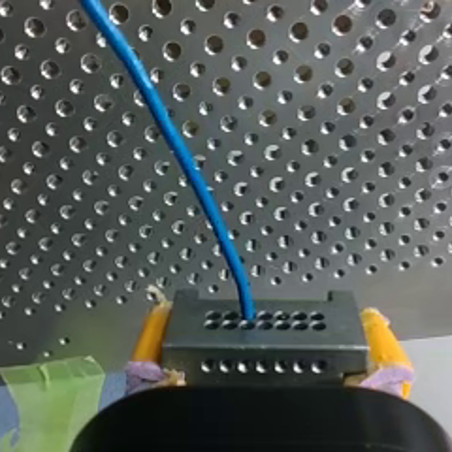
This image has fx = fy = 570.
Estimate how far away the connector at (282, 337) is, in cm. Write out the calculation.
True size ≈ 4.0 cm
Edge pixels: (162, 337), (364, 337)
Apparent size = 364 − 162 = 202 px
Depth = focal length × true size ÷ apparent size = 570 × 4.0 ÷ 202 = 11.3 cm
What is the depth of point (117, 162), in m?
0.30
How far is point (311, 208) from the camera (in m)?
0.33
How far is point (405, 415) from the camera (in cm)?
8.2
